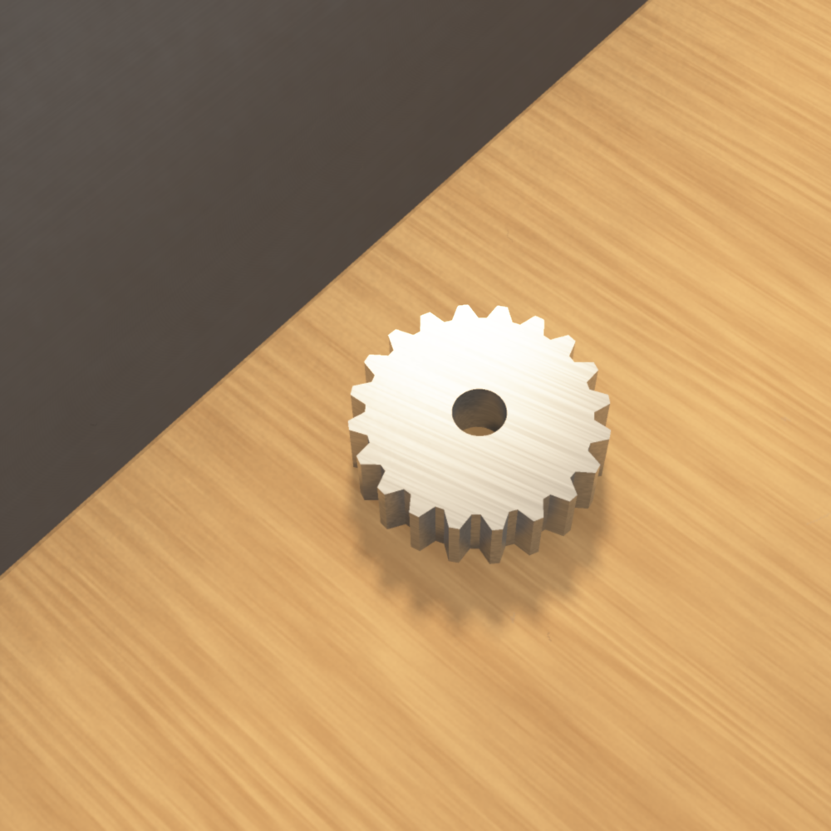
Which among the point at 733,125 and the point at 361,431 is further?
the point at 733,125

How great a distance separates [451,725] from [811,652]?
0.074m

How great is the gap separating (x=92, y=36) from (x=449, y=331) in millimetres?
211

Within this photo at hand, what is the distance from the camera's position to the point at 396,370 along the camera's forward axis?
29.2 centimetres

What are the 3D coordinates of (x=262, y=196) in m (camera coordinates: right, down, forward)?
(-0.065, -0.092, 0.576)

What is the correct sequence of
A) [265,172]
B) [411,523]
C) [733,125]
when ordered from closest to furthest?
[411,523]
[733,125]
[265,172]

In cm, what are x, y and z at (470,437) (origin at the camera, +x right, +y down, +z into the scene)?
(1.1, 0.5, 28.3)

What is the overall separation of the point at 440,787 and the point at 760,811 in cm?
6.1

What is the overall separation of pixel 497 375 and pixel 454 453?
2.1cm

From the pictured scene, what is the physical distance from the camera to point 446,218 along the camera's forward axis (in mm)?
333

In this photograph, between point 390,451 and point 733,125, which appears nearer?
point 390,451

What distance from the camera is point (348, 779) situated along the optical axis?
26.3cm

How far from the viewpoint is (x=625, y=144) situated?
34.4 centimetres

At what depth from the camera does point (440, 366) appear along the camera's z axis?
0.958 ft

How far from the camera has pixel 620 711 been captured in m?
0.269

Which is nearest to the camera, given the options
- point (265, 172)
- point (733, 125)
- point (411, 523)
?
point (411, 523)

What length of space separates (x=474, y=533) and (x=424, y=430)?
24mm

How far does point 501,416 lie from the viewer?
293 mm

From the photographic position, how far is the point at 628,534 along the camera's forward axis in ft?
0.947

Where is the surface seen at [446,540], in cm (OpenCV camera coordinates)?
(0.6, 2.6, 28.2)

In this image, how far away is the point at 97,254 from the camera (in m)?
0.512

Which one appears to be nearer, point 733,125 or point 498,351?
point 498,351

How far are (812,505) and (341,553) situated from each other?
101 millimetres
